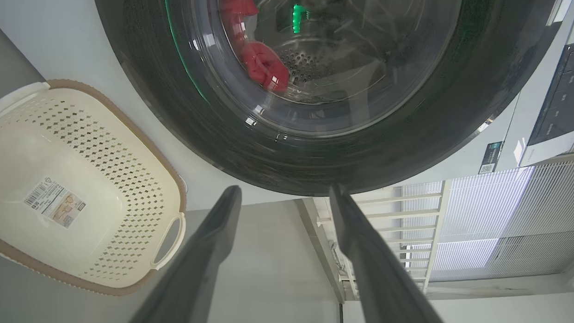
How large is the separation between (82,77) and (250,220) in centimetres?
78.2

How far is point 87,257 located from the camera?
1.242ft

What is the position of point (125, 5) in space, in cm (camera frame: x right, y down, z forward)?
(-18.0, -17.3, 23.4)

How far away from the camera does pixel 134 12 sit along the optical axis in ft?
0.782

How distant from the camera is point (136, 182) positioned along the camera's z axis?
0.450 metres

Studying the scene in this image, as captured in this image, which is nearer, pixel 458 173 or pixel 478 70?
pixel 478 70

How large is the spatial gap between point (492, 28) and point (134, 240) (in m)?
0.611

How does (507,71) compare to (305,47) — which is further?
(305,47)

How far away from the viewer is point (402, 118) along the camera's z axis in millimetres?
307

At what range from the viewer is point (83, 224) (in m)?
0.388

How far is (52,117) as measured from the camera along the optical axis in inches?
13.18

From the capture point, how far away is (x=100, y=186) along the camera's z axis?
0.424 meters

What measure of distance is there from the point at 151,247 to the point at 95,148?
206 millimetres

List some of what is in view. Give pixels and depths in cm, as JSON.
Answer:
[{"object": "washing machine door", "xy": [312, 164], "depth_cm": 35.6}]

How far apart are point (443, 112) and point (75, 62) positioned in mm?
534

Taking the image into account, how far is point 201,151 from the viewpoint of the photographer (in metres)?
0.342

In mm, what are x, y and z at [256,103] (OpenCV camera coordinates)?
(-48, -90, 352)
